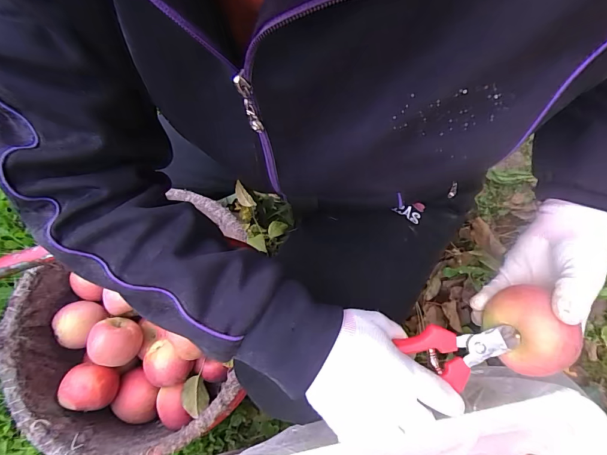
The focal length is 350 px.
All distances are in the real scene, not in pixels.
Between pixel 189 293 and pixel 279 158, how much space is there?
11.3 centimetres

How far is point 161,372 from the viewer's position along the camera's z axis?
51.3 cm

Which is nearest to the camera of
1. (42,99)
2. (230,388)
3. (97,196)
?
(42,99)

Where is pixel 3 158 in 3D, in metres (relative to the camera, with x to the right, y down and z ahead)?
(-0.192, -0.044, 0.225)

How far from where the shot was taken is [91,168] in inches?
9.45

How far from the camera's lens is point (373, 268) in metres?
0.396

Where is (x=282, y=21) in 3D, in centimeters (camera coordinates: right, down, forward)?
(-0.9, -8.5, 14.5)

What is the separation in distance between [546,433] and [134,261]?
415 millimetres

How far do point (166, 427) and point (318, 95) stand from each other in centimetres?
56.5

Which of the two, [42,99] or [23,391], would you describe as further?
[23,391]

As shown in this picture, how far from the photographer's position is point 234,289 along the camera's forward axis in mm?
250

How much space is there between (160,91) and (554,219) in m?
0.336

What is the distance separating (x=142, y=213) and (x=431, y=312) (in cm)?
49.2

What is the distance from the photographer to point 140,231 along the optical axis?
254 millimetres

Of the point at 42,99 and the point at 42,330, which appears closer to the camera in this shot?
the point at 42,99

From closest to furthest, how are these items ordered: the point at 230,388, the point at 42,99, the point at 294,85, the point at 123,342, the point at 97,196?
the point at 294,85 → the point at 42,99 → the point at 97,196 → the point at 230,388 → the point at 123,342

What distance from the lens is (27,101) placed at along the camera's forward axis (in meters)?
0.209

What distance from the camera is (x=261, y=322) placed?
0.814ft

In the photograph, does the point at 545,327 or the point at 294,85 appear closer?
the point at 294,85

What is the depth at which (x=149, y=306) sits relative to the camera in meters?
0.267

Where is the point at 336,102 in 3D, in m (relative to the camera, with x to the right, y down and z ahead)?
(0.018, -0.071, 0.199)

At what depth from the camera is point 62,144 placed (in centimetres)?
23.4

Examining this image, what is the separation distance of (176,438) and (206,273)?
11.72 inches
